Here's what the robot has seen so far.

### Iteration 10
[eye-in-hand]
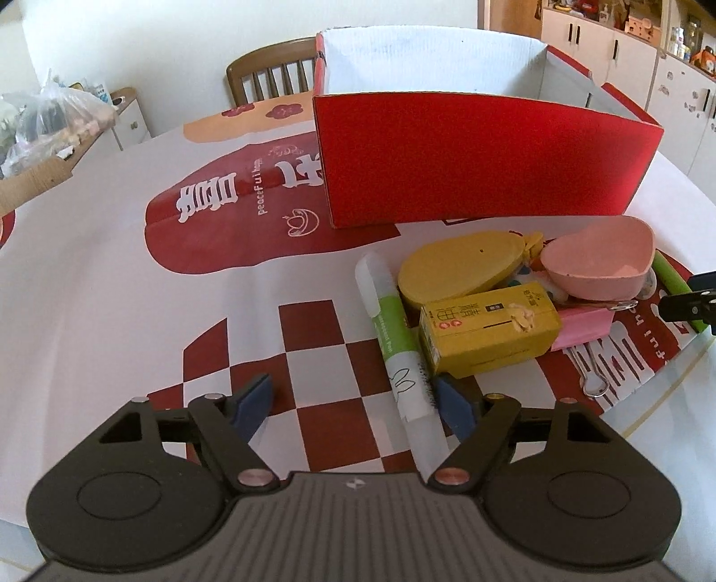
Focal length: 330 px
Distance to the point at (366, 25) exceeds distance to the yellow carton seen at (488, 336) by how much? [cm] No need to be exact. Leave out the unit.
72

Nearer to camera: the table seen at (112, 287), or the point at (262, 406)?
point at (262, 406)

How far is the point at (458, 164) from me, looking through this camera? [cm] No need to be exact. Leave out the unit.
20

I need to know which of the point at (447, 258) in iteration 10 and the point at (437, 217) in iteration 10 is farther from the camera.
point at (437, 217) in iteration 10


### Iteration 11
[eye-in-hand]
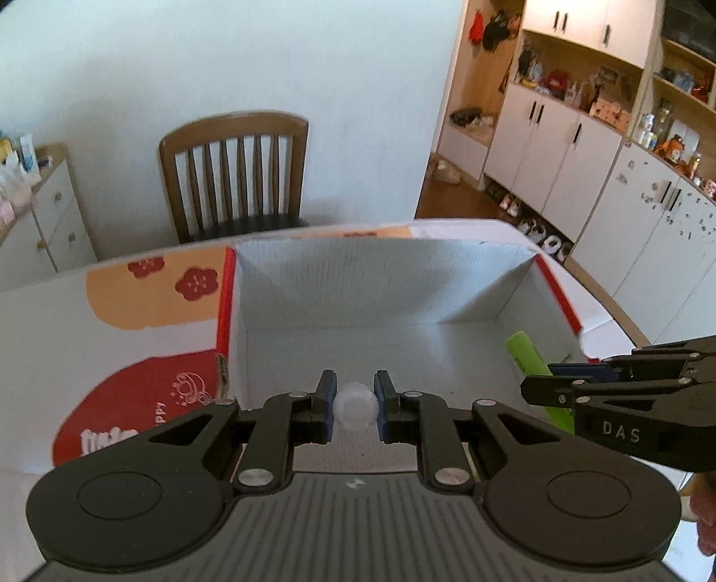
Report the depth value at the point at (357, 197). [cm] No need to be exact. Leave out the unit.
125

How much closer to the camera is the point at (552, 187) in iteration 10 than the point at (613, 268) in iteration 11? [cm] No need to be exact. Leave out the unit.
135

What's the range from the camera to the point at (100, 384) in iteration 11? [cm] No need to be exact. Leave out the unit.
25


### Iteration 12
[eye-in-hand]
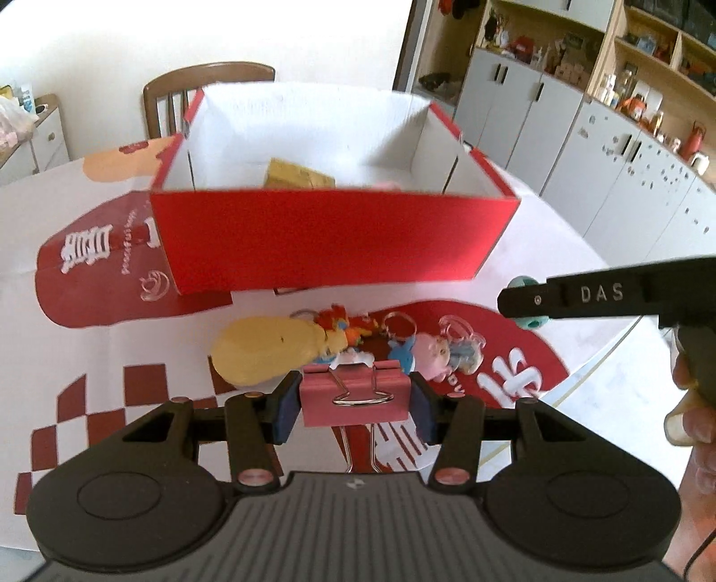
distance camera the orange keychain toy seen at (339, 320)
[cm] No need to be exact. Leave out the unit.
25

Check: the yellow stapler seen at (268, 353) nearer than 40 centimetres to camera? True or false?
true

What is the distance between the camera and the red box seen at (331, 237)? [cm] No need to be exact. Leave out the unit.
24


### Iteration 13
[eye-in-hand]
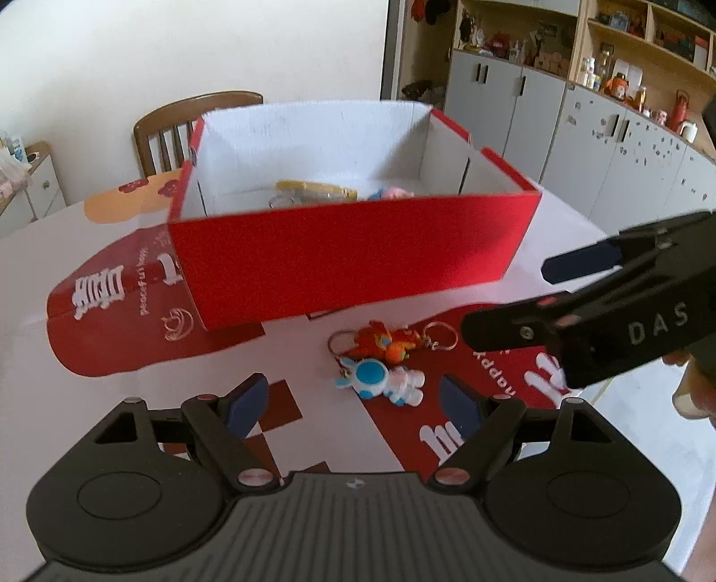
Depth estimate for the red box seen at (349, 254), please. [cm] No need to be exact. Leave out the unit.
23


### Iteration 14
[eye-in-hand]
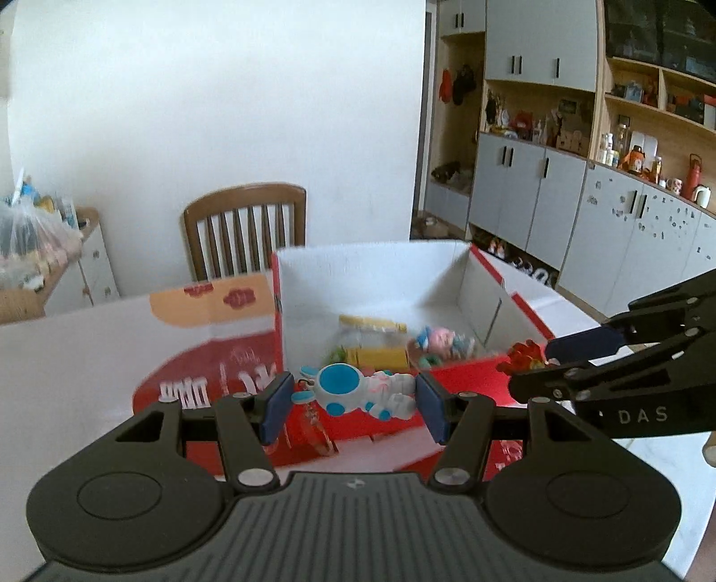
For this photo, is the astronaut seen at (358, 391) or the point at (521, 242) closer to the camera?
astronaut seen at (358, 391)

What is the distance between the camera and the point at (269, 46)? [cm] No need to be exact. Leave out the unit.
87

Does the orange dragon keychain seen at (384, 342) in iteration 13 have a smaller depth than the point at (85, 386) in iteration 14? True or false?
true

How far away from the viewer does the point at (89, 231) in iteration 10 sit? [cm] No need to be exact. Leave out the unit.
29

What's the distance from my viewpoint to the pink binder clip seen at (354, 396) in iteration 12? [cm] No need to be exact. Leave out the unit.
14

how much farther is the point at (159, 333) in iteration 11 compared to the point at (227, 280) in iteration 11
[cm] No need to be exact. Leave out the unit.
10

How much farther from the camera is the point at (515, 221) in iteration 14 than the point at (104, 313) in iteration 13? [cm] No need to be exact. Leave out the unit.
202

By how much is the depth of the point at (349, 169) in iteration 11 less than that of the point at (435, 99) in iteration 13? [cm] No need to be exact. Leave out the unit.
129

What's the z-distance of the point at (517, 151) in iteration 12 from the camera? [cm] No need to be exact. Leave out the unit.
196

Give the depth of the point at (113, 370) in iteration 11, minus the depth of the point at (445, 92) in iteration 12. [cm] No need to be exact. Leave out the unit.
-214

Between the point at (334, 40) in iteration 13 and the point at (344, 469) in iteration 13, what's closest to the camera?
point at (344, 469) in iteration 13

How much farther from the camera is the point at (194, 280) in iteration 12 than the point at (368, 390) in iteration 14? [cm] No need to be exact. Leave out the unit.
10

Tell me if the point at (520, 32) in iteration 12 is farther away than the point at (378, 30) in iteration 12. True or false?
true

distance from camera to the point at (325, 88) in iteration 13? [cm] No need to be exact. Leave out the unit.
109

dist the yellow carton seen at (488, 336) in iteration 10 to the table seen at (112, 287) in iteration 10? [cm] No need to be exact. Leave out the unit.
28

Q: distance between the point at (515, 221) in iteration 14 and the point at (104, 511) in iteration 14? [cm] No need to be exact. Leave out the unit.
263

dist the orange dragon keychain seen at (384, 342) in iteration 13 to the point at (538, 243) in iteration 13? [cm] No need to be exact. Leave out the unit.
27

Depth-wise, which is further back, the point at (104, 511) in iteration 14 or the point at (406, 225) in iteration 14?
point at (406, 225) in iteration 14

